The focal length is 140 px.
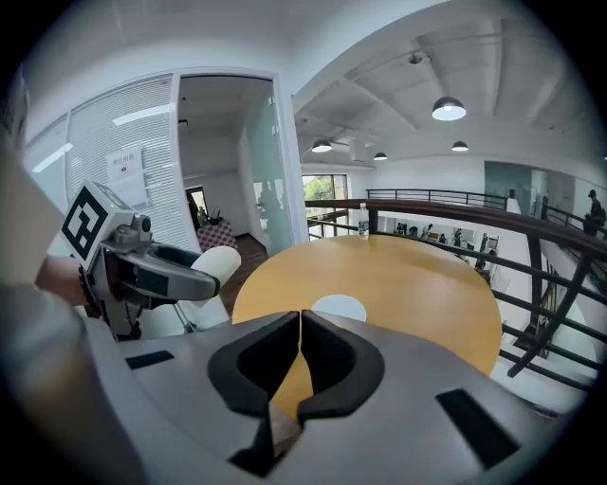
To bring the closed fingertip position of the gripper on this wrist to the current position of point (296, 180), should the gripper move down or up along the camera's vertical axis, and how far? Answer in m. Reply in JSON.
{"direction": "up", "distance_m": 0.637}

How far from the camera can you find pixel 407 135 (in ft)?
14.13

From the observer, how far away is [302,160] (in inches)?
166.55

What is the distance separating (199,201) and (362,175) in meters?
6.91

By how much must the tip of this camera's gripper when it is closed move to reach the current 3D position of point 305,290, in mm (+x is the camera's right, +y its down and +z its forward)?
(15, 131, 383)

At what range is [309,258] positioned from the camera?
0.73m

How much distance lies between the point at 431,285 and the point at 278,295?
0.54m

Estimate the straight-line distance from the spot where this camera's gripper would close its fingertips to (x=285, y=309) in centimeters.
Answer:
35.0

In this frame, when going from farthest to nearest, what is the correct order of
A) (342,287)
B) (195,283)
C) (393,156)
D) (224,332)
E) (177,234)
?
(393,156), (177,234), (342,287), (195,283), (224,332)

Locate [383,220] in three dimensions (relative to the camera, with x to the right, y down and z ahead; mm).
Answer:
(3453, -789, 5672)

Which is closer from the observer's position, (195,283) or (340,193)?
(195,283)

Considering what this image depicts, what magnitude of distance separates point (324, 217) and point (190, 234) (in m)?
4.93

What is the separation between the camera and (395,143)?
480.5 centimetres

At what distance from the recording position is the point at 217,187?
135.81 inches

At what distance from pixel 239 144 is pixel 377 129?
4.93m

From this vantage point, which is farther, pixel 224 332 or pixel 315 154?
pixel 315 154

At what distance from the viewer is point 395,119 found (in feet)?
11.71

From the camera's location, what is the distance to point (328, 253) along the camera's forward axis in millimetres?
754

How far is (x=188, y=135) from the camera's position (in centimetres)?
269.8

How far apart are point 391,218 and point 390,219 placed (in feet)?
0.18

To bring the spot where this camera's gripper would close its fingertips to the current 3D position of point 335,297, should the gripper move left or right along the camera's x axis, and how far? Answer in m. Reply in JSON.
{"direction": "right", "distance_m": 0.107}

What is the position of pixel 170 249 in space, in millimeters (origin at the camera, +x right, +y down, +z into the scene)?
(-187, 16, 158)

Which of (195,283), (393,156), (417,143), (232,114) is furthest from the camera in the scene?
(393,156)

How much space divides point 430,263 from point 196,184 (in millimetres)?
4571

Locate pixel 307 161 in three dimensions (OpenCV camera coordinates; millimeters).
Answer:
(138, -2541, 4372)

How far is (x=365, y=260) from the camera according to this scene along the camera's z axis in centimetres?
62.6

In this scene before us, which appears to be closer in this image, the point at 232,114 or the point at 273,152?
the point at 273,152
